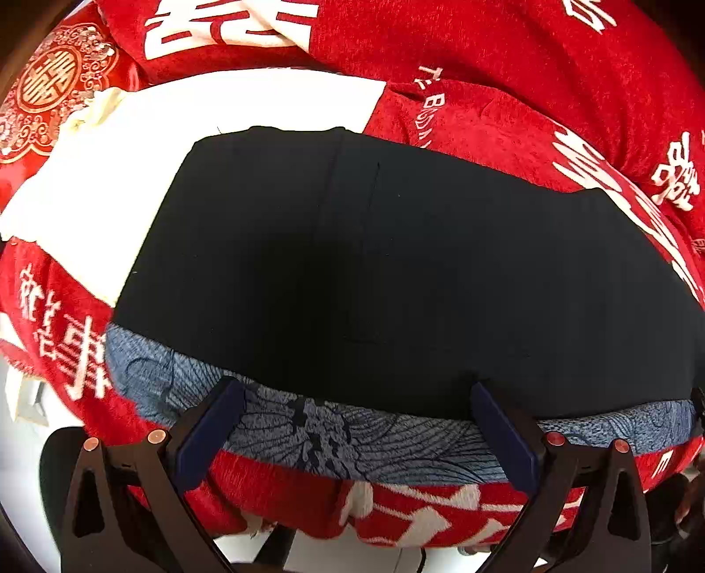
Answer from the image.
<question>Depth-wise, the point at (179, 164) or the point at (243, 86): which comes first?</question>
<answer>The point at (179, 164).</answer>
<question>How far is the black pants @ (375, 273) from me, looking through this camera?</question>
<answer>4.9 in.</answer>
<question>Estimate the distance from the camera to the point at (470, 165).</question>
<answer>5.9 in.</answer>
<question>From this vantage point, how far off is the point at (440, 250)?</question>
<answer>5.0 in.</answer>
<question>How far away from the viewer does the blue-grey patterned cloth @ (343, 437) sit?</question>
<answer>3.9 in.</answer>
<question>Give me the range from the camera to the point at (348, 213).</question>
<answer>5.1 in.</answer>
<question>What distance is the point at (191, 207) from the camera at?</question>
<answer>4.9 in.</answer>
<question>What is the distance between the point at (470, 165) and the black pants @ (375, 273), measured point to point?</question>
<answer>4.1 in.</answer>
